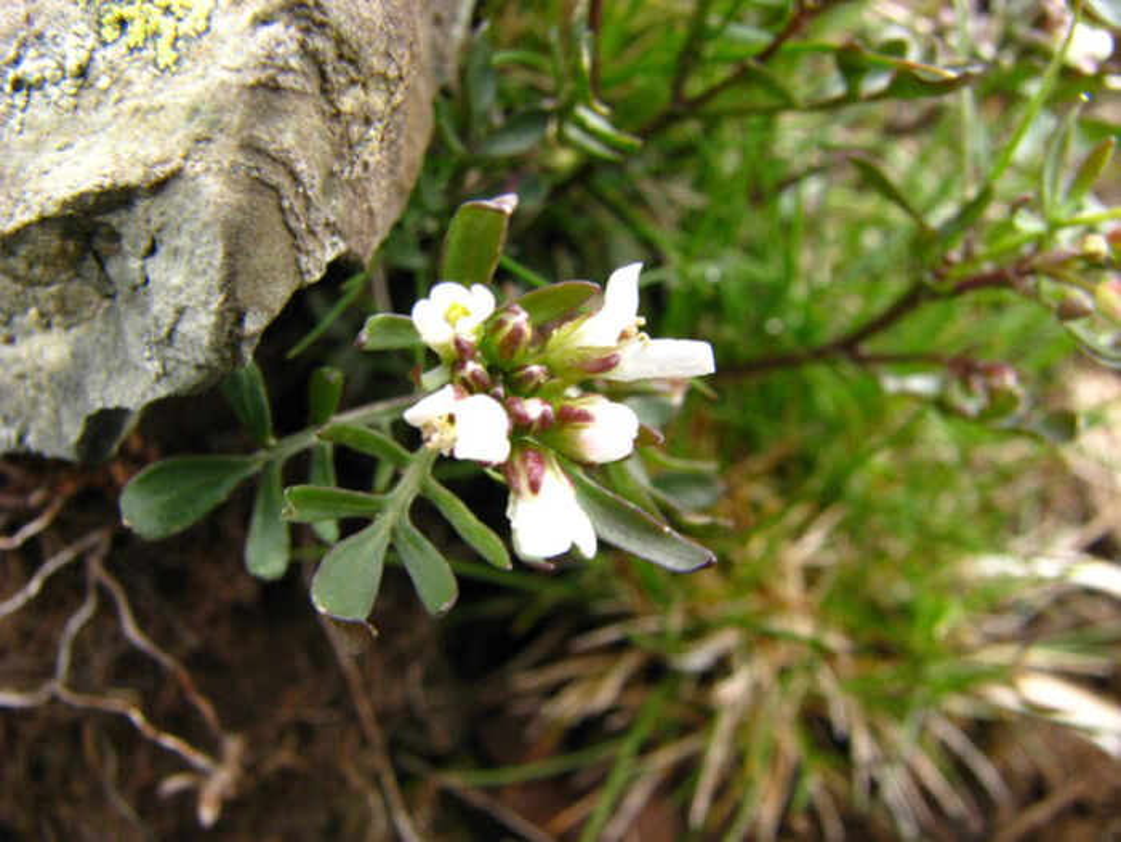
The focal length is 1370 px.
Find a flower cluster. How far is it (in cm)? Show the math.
Pixel: (540, 397)
Opposite edges: (492, 465), (636, 263)
Size in pixels = sqrt((636 - 492)^2 + (465 - 263)^2) = 248 px
Real size ≈ 1.2 cm
Distance = focal length * real size / size in pixels = 1370 * 1.2 / 248 = 6.6 cm
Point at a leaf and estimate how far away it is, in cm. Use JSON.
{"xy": [636, 529], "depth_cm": 6.8}
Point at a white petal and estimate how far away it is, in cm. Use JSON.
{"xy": [663, 360], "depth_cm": 6.8}
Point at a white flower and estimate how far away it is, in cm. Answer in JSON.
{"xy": [626, 341], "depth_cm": 6.7}
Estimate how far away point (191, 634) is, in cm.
8.8
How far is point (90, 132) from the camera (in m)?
0.065
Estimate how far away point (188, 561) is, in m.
0.087
